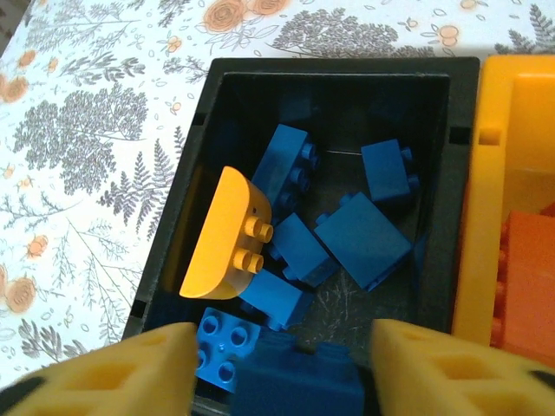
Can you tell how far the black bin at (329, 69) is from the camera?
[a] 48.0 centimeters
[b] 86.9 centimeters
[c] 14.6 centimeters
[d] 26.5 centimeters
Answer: [c] 14.6 centimeters
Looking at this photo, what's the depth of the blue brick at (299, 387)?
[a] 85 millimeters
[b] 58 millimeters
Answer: [a] 85 millimeters
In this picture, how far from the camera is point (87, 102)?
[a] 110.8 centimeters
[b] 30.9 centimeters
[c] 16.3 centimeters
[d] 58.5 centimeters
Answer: [b] 30.9 centimeters
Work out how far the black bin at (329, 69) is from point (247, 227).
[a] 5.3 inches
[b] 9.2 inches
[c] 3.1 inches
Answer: [c] 3.1 inches
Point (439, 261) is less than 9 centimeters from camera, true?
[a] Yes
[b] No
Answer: [b] No
